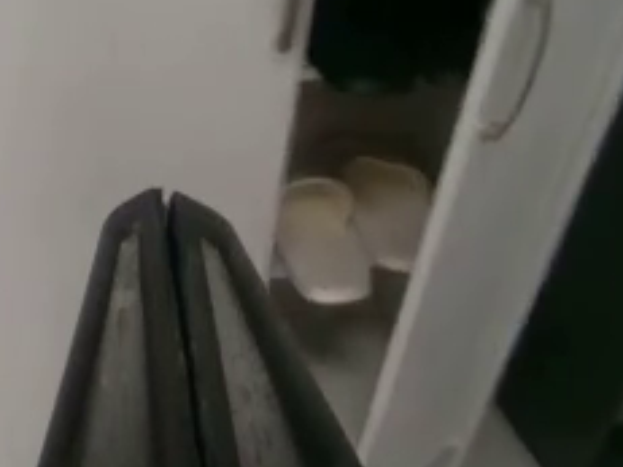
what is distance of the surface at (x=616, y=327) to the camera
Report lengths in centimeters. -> Its depth is about 90.8cm.
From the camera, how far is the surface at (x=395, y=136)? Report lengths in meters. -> 0.914m from the camera.
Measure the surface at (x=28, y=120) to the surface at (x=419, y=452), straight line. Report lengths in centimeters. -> About 50.5cm apart.
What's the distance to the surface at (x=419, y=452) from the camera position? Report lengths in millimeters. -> Estimated at 852mm.
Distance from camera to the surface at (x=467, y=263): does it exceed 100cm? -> No.
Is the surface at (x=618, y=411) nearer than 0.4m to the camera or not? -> No.
